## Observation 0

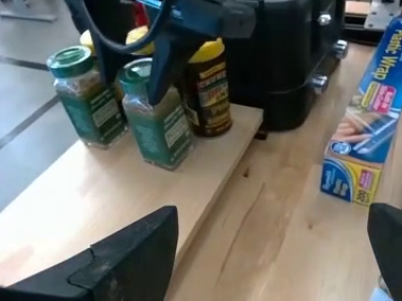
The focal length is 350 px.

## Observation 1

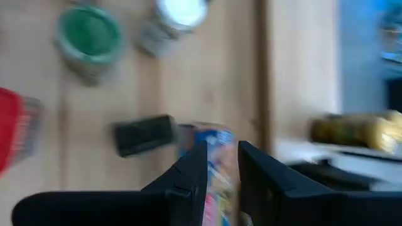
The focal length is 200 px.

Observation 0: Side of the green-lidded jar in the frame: left.
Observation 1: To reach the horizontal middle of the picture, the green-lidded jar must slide right.
